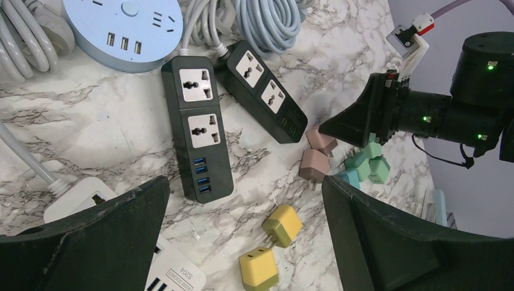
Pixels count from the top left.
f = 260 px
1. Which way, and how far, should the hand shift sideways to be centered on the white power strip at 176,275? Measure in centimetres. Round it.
It's 8cm left.
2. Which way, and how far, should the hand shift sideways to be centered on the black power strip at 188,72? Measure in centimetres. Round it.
It's 7cm left.
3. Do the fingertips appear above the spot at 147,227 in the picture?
Yes.
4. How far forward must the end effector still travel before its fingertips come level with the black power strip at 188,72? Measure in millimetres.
Around 158mm to go.
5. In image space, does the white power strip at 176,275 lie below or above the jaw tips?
In the picture, the white power strip at 176,275 is below the jaw tips.
